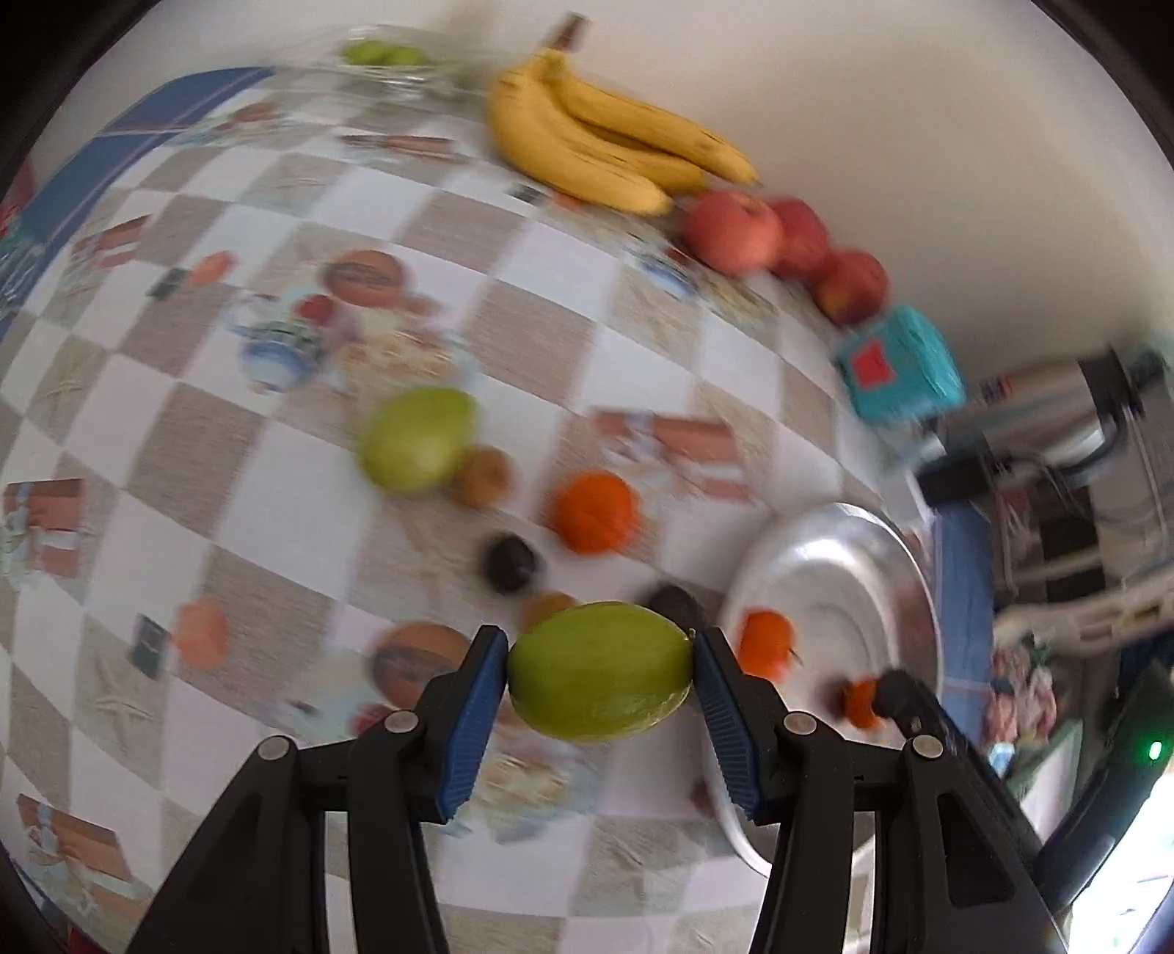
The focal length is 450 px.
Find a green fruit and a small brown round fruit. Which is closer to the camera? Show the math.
Green fruit: pixel (596, 671), depth: about 10.3 cm
Small brown round fruit: pixel (483, 481), depth: about 17.6 cm
Comparison: 10.3 < 17.6
Closer to the camera: green fruit
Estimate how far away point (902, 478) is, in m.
0.300
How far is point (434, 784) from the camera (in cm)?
6.3
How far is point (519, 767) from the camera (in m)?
0.170
